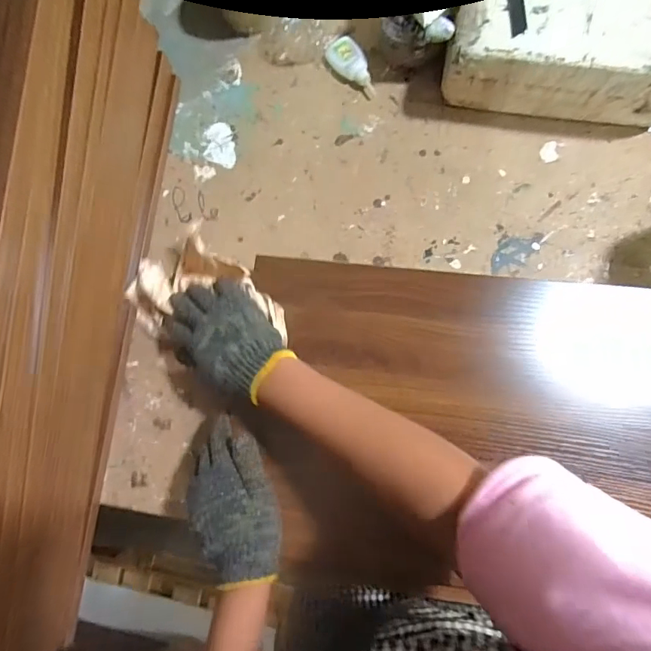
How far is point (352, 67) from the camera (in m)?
0.573
